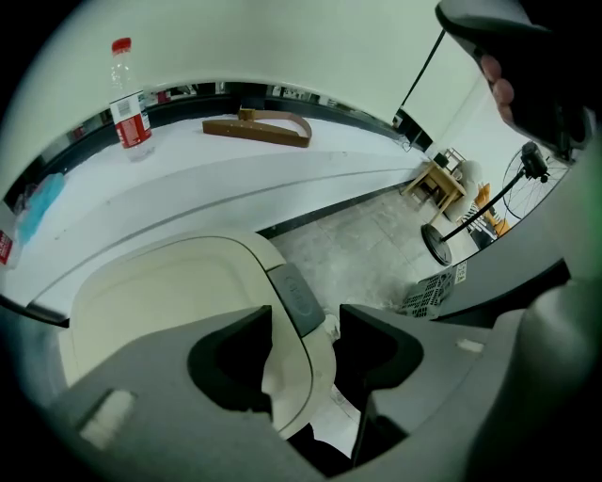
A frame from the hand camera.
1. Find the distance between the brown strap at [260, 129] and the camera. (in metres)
0.259 metres
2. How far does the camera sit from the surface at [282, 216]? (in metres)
0.506 metres
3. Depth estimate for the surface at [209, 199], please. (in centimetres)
26.0 centimetres
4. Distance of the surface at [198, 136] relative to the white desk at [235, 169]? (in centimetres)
14.5 centimetres
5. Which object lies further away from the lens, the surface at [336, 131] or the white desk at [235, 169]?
the surface at [336, 131]
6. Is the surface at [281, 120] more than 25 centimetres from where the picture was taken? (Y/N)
Y
